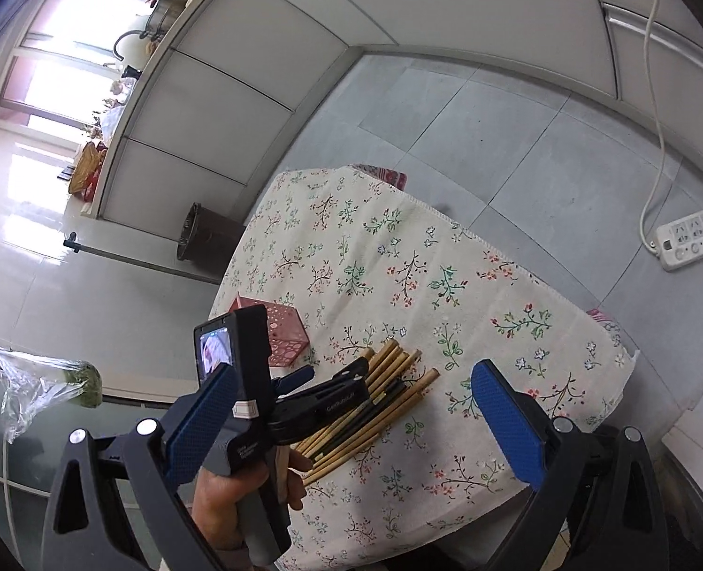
**Which one is closer to the lens, pixel (504, 477) or pixel (321, 281), in this image? Tell me briefly.**
Between pixel (504, 477) and pixel (321, 281), the one closer to the camera is pixel (504, 477).

**Of pixel (312, 122) and pixel (263, 338), is the latter farther from the camera? Write 1 for yes and 0 for no.**
0

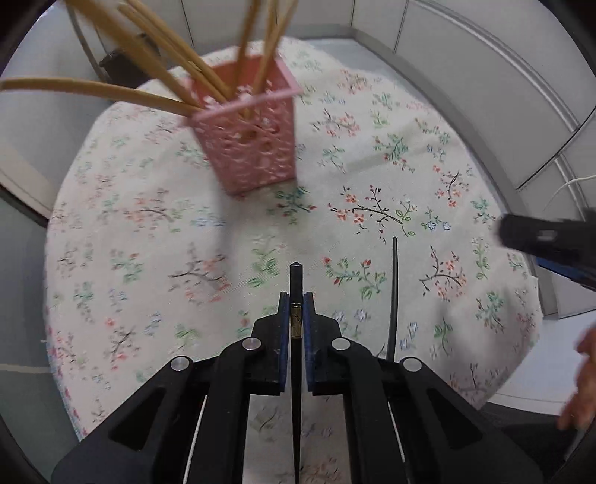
**Which one is closer to the lens, pixel (390, 256) or pixel (377, 139), in this image? Tell me briefly.**
Between pixel (390, 256) and pixel (377, 139), the one closer to the camera is pixel (390, 256).

**Of pixel (315, 408) and pixel (302, 181), is the latter farther from the camera? Write 1 for yes and 0 for no.**
1

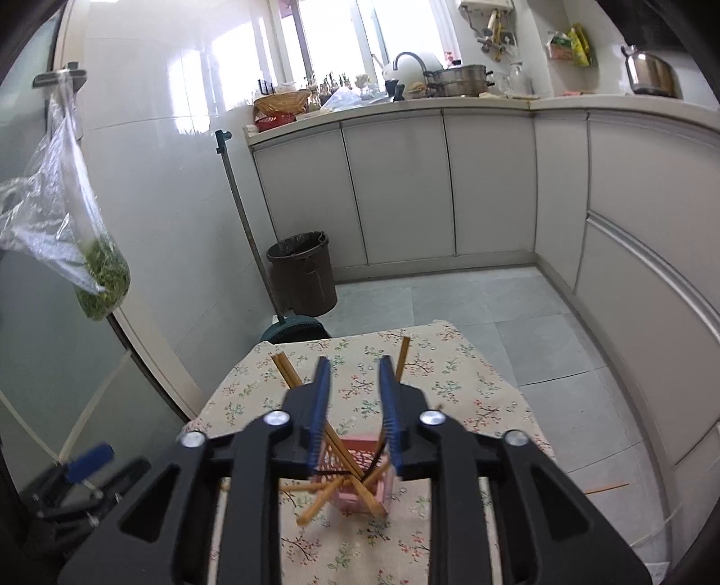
**Which one is closer to the lens, pixel (201, 309) or pixel (438, 397), in this image? Tell me briefly.**
Between pixel (201, 309) and pixel (438, 397), the one closer to the camera is pixel (438, 397).

**Of pixel (240, 452) and pixel (272, 86), is the latter farther from the camera? Write 1 for yes and 0 for no.**
1

